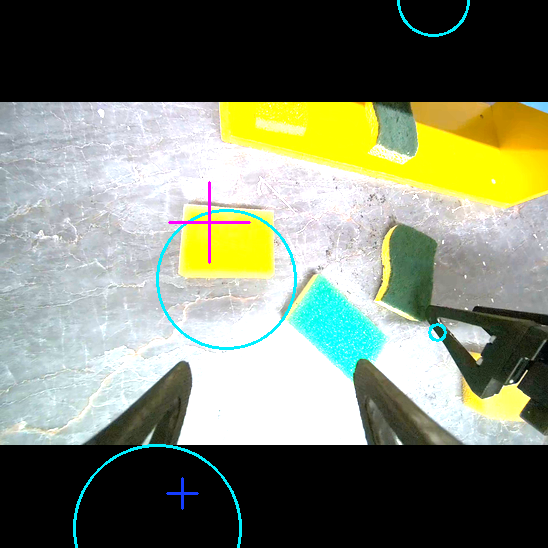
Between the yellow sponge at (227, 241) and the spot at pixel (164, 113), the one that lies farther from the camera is the spot at pixel (164, 113).
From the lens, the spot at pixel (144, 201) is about 0.225 m away.
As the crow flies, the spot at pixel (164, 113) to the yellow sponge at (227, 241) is 0.190 m.
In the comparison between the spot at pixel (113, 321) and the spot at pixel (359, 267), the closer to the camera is the spot at pixel (113, 321).
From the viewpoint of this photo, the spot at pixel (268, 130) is 0.260 m away.
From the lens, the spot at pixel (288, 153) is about 0.269 m away.
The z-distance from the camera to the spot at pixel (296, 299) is 0.236 m.
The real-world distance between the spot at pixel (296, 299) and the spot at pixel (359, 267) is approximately 0.105 m.
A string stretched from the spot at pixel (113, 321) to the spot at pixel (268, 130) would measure 0.282 m.
